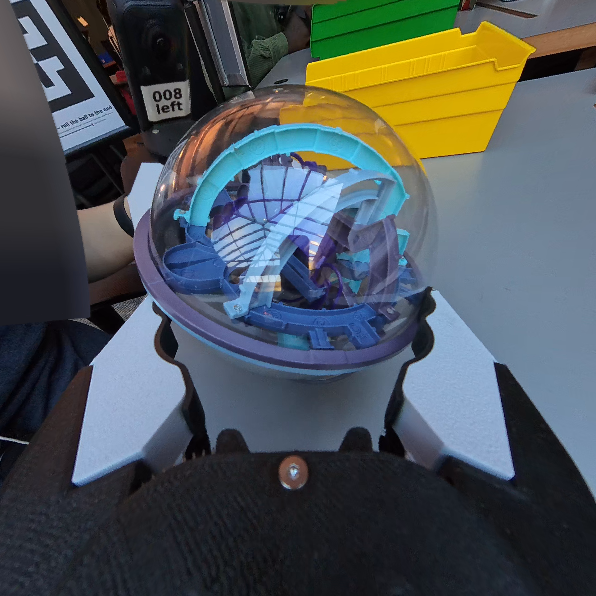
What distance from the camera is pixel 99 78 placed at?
57.2 centimetres

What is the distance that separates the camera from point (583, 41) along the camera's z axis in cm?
43.0

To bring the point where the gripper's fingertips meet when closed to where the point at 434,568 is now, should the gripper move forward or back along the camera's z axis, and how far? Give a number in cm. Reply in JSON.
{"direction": "back", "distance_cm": 11.4}

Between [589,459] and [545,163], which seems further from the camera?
[545,163]

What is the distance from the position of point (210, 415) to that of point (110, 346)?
13.2 centimetres

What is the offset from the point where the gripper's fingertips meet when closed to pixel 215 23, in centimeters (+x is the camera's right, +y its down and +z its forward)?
(-17.1, -56.0, 37.0)

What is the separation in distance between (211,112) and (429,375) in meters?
0.15

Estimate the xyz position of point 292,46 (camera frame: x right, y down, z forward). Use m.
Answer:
(-0.019, -0.839, 0.834)

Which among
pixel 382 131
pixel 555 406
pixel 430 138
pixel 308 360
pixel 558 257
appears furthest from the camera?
pixel 430 138

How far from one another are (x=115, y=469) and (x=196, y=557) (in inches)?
1.10

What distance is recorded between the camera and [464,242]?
25.1cm

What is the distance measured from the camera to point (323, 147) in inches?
4.25

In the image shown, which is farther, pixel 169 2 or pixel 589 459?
pixel 169 2

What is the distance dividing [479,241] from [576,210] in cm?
9.9

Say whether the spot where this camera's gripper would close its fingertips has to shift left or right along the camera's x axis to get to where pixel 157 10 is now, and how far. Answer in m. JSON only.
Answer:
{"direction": "left", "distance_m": 0.088}

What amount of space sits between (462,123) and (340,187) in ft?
1.12

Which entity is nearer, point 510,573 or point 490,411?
point 510,573

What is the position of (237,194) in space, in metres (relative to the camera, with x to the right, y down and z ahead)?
(-0.026, -0.044, 0.107)

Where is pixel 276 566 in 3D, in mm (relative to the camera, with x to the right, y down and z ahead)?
(-3, 42, 39)

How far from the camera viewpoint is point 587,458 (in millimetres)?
137

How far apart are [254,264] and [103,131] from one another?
0.81 meters

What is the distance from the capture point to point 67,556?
4.3 cm

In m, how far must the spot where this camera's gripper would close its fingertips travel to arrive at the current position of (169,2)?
0.19

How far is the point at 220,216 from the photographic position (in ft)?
0.35

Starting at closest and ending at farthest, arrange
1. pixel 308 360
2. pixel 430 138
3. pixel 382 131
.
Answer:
pixel 308 360, pixel 382 131, pixel 430 138

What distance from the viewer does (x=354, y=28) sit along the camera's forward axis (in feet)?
1.68

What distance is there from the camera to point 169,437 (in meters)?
0.06
